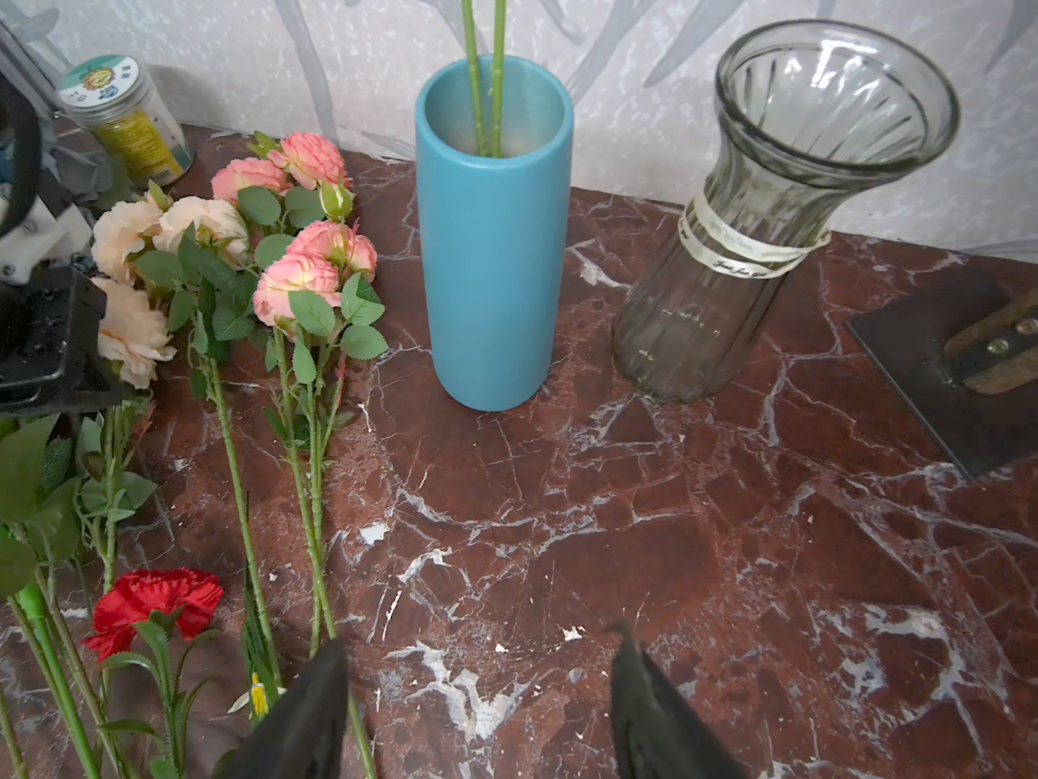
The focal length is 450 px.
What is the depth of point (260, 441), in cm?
37.8
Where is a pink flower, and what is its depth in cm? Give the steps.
Location: (244, 173)
Edge pixels: (211, 185), (284, 172)
Size in the image = sqrt((284 - 211)^2 + (185 - 172)^2) = 74 px
True size: about 6.7 cm
Depth = focal length * true size / size in the image = 450 * 6.7 / 74 = 40.7 cm
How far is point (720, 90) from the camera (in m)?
0.199
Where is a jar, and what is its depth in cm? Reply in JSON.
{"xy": [835, 106], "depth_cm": 22.8}
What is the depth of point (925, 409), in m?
0.364
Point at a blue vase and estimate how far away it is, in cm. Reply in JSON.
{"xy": [493, 204], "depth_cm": 20.0}
